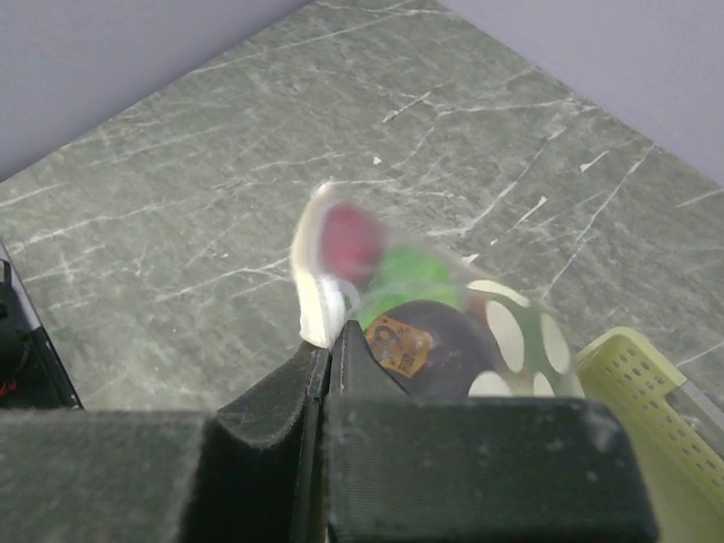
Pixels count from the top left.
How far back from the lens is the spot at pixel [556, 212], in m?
Approx. 0.568 metres

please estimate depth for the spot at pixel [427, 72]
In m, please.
Approx. 0.688 metres

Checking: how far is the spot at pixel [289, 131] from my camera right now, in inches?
Approx. 26.0 inches

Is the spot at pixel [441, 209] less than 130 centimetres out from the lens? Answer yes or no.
Yes

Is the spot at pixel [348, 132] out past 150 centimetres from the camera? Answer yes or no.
No

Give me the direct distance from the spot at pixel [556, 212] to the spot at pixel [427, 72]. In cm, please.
Approx. 27.6 centimetres

